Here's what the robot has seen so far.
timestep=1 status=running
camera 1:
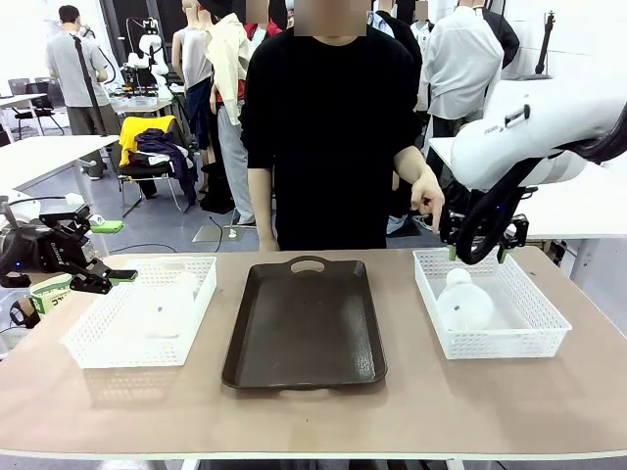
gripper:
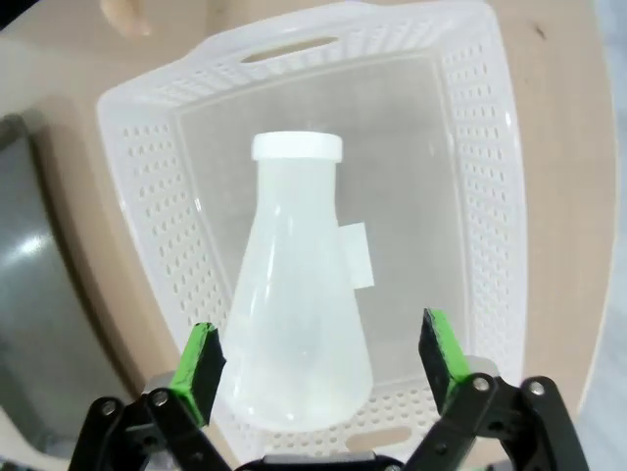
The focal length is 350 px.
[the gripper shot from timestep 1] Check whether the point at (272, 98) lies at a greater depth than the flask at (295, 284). Yep
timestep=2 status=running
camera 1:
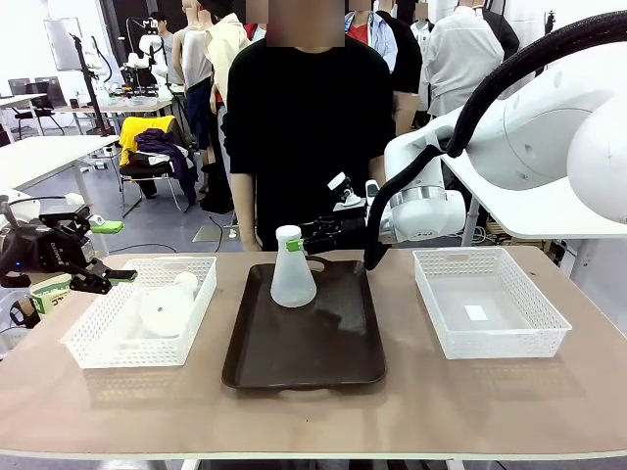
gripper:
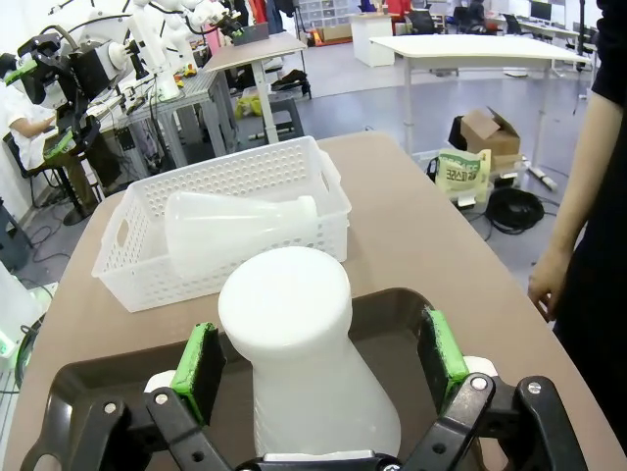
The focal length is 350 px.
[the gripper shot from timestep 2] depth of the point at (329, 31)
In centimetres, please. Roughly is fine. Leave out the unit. 564
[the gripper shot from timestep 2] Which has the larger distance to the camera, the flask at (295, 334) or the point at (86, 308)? point at (86, 308)
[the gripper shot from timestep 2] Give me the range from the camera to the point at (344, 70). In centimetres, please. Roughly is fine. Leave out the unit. 447
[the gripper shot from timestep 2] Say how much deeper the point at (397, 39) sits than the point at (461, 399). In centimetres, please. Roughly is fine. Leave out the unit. 154
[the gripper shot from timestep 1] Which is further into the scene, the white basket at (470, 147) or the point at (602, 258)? point at (602, 258)
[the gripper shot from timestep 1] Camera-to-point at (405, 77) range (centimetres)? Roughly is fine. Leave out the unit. 22
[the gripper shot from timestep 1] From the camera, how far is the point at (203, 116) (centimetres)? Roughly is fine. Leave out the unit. 23
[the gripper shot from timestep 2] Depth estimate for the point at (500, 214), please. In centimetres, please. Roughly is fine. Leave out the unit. 166
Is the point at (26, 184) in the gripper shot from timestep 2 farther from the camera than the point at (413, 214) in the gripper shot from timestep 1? Yep
